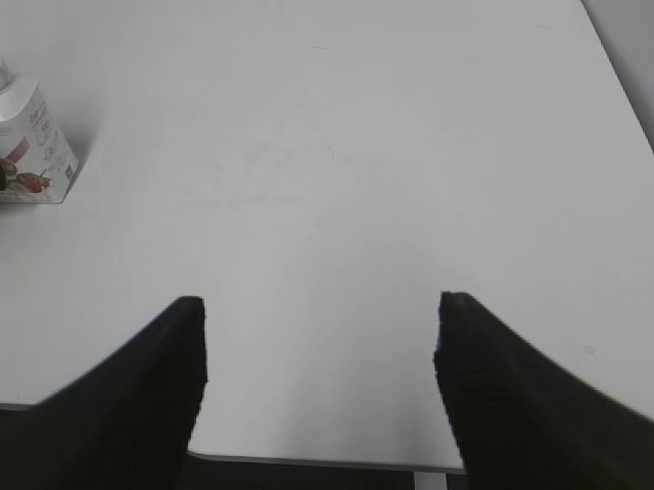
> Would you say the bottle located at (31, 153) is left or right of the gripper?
Left.
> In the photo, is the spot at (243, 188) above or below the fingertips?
Above.
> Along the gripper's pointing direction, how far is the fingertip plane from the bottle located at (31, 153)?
Approximately 27.8 cm.
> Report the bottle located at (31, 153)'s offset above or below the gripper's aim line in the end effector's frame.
3.5 cm down.
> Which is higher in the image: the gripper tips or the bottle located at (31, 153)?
The bottle located at (31, 153).
